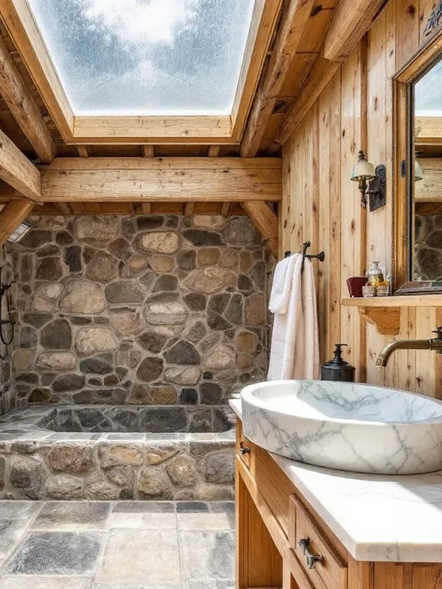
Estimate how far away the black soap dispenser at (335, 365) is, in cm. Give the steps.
Edges: (337, 343), (337, 381)
Actual span ≈ 14.4 cm
Apparent span = 381 - 343 = 38 px
Focal length ≈ 430 px
Depth = focal length · actual span / apparent span = 430 · 14.4 / 38 = 162.9 cm
